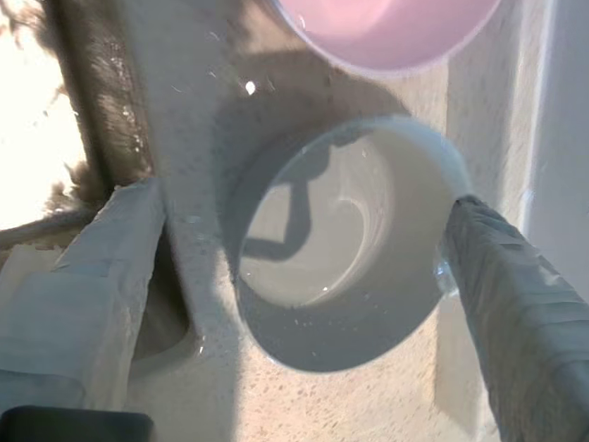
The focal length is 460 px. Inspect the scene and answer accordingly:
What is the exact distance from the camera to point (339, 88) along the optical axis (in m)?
0.234

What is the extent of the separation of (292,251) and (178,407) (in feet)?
0.350

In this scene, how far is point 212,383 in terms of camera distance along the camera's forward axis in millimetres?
251

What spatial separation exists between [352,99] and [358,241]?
0.260ft

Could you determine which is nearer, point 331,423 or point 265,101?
point 265,101

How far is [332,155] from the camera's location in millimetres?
245

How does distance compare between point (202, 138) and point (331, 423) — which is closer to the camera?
point (202, 138)

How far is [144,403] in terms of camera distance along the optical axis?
0.234m

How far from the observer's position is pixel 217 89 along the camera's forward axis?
20.9 cm

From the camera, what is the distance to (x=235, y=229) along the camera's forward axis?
0.714 feet

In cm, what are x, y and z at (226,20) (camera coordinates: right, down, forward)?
(-3.1, -8.9, 20.2)

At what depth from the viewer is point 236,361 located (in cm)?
25.3

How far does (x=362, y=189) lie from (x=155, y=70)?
0.410ft

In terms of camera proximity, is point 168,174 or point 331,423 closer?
point 168,174

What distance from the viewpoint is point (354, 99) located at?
239 mm

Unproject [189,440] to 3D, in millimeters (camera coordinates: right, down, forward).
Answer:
(-61, 127, 255)

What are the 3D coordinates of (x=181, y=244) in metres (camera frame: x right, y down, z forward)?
(-0.057, 0.012, 0.224)

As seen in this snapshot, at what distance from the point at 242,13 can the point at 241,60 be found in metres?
0.020

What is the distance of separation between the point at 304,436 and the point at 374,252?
13.3 cm

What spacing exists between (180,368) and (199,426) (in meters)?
0.043

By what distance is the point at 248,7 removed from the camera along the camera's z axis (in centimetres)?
20.3
